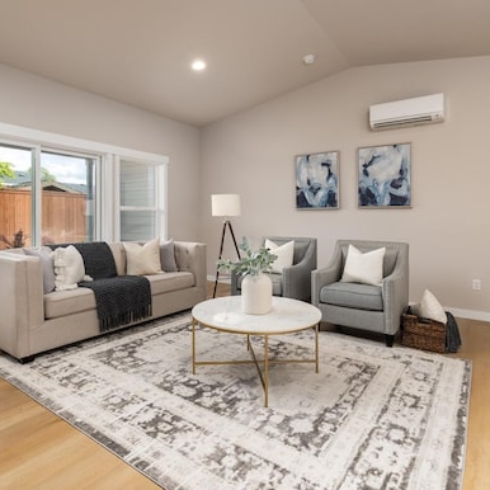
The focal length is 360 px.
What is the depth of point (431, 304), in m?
2.957
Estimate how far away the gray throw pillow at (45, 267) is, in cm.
306.1
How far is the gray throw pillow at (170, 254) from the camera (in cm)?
413.3
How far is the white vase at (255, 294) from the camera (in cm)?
248.8
